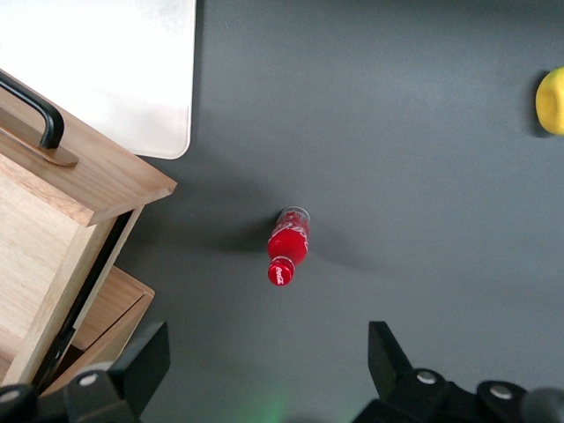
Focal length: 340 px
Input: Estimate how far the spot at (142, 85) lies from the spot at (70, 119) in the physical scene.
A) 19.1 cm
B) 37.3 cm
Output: A
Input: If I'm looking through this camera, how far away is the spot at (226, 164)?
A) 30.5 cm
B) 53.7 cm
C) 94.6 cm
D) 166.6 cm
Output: B
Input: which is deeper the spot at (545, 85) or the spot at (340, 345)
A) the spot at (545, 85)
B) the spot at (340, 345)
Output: B
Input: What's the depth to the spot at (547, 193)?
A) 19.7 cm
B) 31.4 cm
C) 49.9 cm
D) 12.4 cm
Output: C
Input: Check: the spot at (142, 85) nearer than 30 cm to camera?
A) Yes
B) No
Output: B
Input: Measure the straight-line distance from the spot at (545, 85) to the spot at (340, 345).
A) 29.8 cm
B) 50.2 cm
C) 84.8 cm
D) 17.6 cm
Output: B
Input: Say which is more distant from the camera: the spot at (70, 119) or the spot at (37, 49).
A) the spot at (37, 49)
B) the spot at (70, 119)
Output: A
